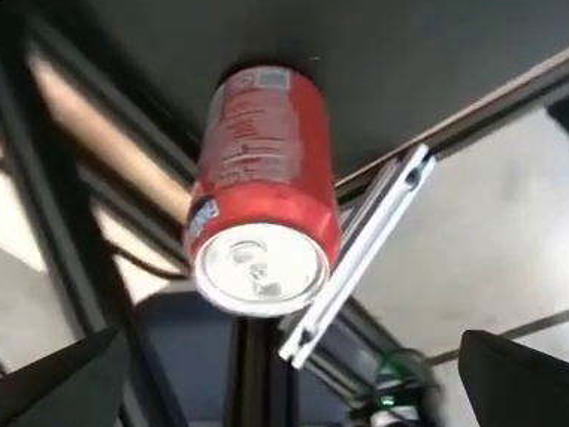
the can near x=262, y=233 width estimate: 6.1 cm
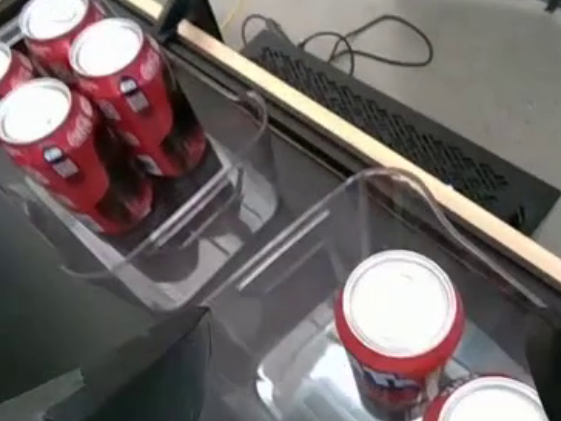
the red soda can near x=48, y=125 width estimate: 6.0 cm
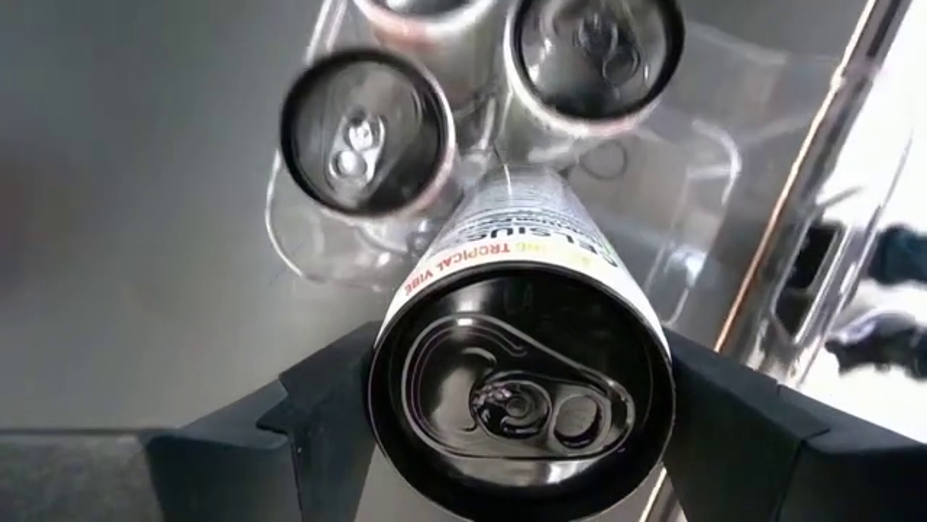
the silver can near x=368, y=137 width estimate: 5.6 cm
